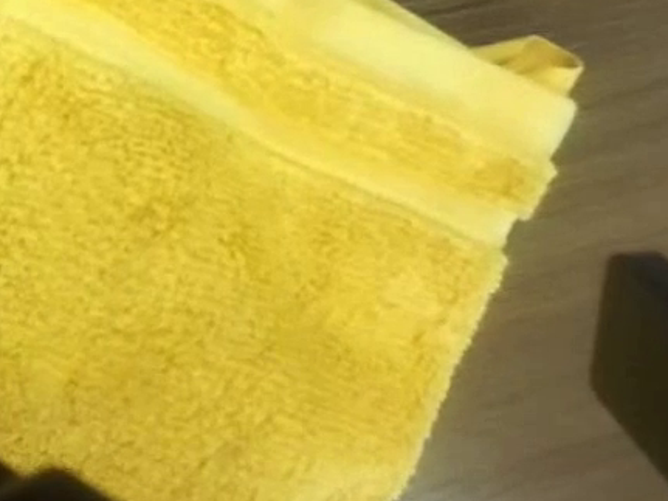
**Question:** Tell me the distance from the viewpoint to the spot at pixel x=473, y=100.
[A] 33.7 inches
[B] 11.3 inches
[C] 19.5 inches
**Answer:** B

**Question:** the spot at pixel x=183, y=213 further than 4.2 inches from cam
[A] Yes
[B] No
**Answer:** A

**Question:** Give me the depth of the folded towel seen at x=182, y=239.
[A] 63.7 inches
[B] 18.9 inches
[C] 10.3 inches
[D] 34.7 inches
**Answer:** C

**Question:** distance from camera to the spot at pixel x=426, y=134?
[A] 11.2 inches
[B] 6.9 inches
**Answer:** A

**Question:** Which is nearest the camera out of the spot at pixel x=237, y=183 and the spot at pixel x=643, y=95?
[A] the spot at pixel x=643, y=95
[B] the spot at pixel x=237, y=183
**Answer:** B

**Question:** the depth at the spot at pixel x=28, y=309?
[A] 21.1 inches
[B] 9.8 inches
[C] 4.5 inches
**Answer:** B

